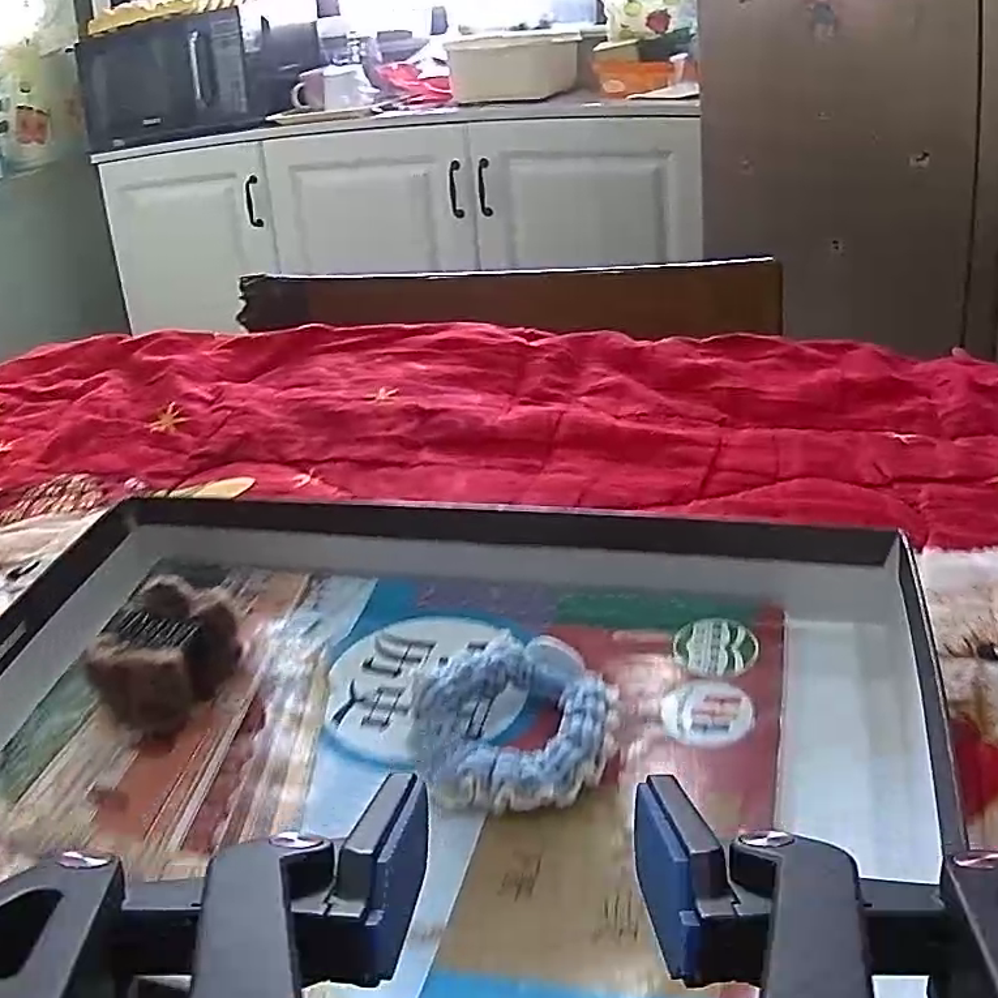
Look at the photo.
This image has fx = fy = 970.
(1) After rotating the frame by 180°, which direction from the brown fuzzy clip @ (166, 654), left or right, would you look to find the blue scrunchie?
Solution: left
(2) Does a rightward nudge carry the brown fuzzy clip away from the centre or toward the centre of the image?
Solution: toward the centre
